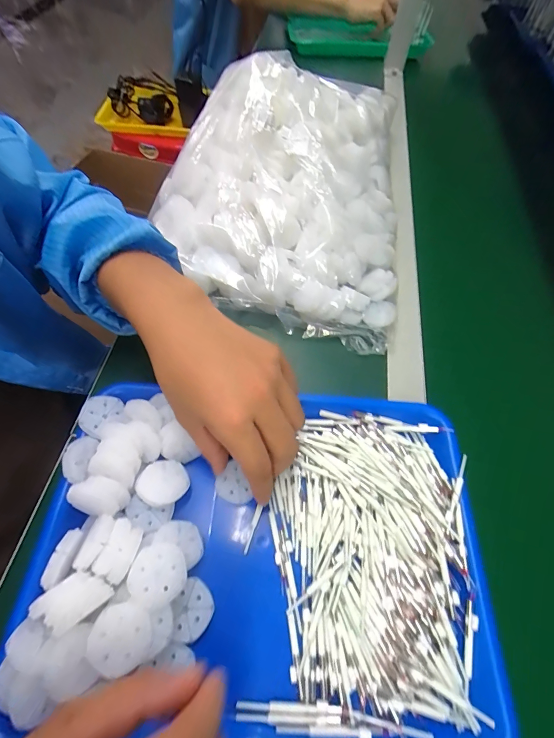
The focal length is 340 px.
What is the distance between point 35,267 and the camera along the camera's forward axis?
1.006 feet

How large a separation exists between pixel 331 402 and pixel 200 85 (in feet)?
3.05

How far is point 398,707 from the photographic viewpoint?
0.725 feet

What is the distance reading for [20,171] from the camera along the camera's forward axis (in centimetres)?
26.9

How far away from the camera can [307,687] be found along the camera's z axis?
0.772ft

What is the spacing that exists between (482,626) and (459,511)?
7.5 cm

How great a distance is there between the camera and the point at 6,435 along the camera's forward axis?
0.29m

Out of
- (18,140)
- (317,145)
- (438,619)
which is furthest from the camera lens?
(317,145)

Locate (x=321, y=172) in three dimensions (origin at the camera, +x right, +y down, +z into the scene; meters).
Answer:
(0.054, -0.239, 0.419)

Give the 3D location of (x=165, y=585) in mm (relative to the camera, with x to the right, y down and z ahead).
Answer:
(-78, 150, 239)

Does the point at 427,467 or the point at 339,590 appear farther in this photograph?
the point at 427,467

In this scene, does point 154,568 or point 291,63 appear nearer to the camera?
point 154,568

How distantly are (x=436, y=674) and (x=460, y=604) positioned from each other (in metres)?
0.05

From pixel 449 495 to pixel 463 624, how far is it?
89 millimetres

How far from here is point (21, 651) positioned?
8.46 inches

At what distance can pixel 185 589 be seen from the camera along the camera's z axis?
0.26 m

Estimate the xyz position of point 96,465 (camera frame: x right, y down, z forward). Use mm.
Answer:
(-142, 76, 272)

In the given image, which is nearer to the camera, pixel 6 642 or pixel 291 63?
pixel 6 642

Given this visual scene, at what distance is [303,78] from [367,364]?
412 millimetres

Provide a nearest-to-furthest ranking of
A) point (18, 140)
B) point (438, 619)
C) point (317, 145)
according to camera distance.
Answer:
point (438, 619), point (18, 140), point (317, 145)

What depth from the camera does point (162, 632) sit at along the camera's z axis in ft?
0.76

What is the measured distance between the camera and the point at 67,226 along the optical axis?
27.3cm

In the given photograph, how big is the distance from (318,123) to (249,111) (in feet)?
0.30
